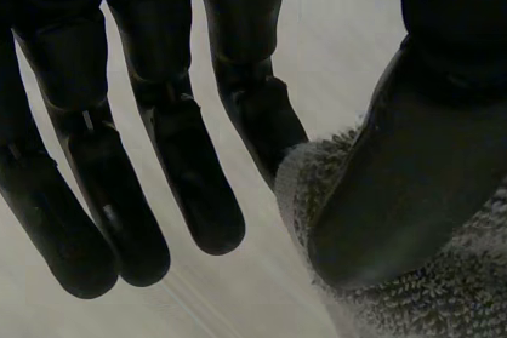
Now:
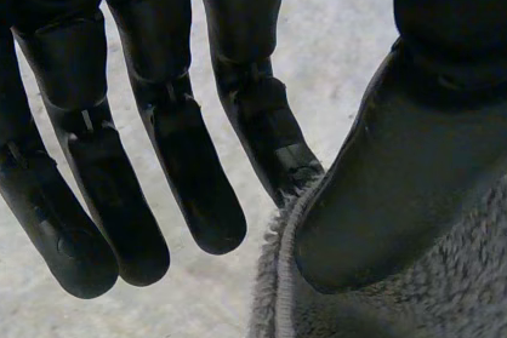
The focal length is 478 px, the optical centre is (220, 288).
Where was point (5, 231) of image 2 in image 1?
out of view
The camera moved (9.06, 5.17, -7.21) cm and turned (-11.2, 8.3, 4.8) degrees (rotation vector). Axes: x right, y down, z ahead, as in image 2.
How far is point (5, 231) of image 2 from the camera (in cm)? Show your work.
Same point in image 1: out of view, so can't triangulate
Depth by eye: about 60.2 cm
